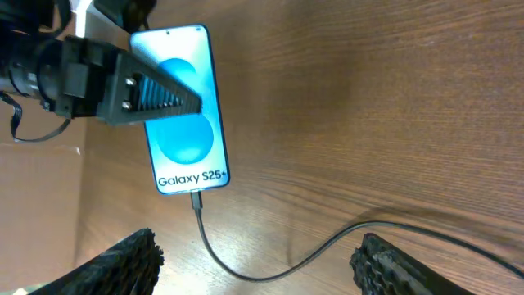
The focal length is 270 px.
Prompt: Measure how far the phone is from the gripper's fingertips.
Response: About 18.2 cm.

